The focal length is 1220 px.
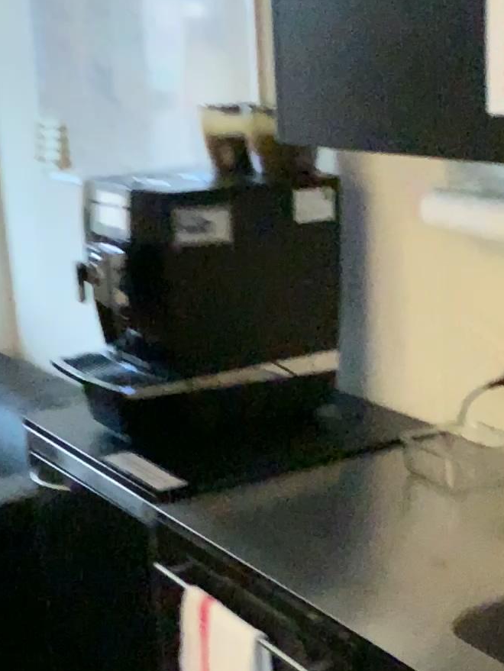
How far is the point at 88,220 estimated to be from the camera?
11.3 feet

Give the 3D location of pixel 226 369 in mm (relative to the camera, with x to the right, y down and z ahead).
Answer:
(-45, 62, 2198)

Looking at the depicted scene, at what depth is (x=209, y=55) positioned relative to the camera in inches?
109

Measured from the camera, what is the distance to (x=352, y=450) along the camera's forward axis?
2215mm

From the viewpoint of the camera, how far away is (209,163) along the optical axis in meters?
2.47

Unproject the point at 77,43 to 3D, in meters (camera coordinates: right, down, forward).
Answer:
(-0.46, -0.78, 3.41)

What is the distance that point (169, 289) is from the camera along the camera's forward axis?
2200 mm

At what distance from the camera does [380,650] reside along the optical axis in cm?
145

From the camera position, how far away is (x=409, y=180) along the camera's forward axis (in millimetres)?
2239

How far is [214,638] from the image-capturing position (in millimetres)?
1704

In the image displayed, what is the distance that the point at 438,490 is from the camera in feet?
6.51

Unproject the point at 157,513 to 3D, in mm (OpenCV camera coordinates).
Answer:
(-151, 285, 1957)
